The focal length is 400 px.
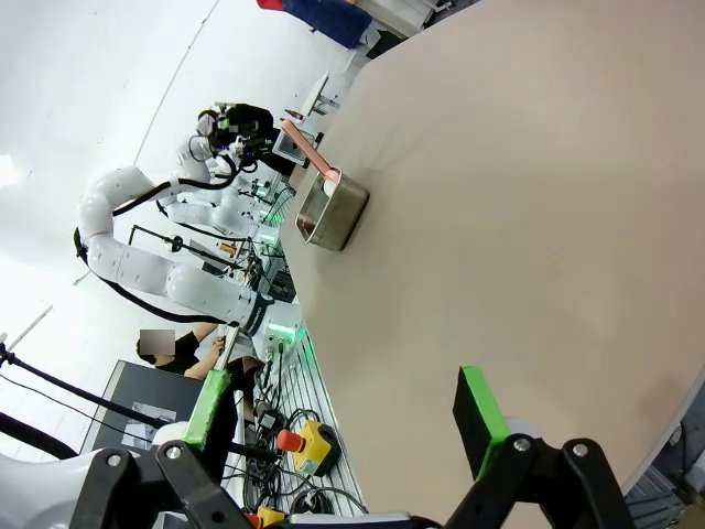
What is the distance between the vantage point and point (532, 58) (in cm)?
33.7

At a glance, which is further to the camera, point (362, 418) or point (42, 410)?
point (42, 410)

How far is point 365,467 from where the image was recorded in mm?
335

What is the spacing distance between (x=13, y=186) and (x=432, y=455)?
5929 mm

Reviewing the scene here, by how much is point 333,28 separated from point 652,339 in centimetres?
322.4

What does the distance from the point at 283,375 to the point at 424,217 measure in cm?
84.0

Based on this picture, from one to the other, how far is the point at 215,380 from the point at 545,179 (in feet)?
0.868

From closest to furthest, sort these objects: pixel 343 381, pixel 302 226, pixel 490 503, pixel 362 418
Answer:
pixel 490 503 → pixel 362 418 → pixel 343 381 → pixel 302 226

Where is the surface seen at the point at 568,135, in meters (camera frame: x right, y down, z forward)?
(0.166, -0.106, 0.264)

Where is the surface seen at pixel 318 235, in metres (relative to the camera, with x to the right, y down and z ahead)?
(-0.051, -0.055, 0.591)

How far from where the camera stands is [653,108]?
192mm

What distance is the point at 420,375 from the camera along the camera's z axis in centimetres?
32.4

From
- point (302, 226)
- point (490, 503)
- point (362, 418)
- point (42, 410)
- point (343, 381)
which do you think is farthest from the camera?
point (42, 410)

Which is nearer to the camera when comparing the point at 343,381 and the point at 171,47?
the point at 343,381

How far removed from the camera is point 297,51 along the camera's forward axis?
4803 mm

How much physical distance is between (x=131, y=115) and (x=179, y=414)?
181.37 inches

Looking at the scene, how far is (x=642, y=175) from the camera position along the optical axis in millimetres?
192

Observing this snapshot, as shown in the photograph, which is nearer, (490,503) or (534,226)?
(490,503)

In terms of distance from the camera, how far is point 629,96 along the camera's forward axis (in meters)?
0.214

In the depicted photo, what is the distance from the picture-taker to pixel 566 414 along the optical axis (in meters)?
0.188

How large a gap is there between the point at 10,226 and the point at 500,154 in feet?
19.600

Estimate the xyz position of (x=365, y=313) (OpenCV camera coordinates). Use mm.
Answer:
(14, 48, 465)

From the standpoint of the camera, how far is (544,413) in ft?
0.662
